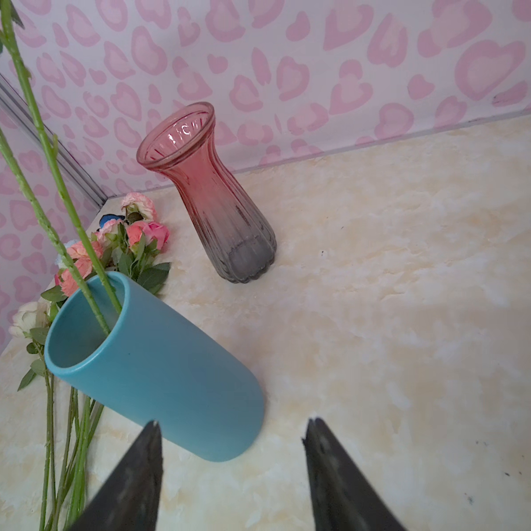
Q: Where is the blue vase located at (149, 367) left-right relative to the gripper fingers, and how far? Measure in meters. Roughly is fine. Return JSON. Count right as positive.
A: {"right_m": -0.05}
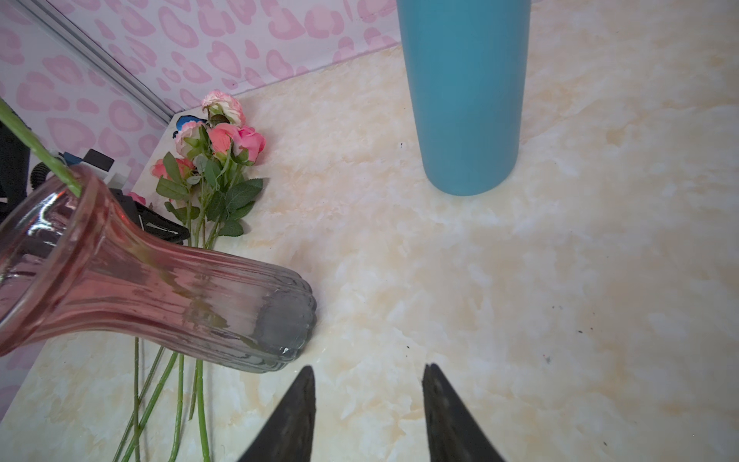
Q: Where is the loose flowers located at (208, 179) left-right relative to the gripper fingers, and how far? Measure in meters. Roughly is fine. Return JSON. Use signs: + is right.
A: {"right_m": -0.25}
